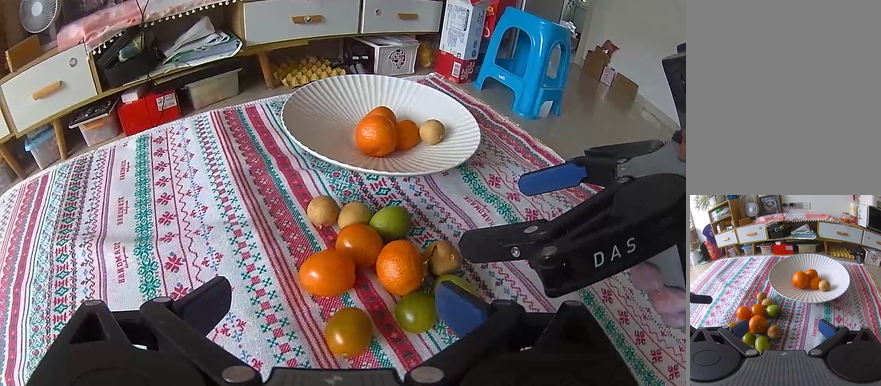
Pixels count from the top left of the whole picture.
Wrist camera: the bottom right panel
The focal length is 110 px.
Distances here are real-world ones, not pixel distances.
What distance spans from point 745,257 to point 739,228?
0.873 meters

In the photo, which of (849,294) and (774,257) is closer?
(849,294)

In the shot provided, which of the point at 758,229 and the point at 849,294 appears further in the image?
the point at 758,229

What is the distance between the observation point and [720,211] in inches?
34.74

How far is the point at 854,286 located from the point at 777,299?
8.68 inches

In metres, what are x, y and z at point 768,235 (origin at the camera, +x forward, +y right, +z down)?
(1.078, -0.180, -0.607)

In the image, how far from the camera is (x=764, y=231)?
3.442 feet

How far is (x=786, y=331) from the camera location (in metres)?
0.205

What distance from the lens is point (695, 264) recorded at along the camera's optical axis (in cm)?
150.1

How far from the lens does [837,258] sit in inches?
42.28

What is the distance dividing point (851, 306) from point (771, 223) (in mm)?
1084

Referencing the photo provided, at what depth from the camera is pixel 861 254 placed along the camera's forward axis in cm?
94.7

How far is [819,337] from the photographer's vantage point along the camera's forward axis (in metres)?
0.185

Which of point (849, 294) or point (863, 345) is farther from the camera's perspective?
point (849, 294)

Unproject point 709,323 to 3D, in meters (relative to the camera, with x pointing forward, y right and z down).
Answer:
(0.228, -0.200, 0.084)

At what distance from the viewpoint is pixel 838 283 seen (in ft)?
0.825

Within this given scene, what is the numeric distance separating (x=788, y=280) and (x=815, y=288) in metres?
0.078
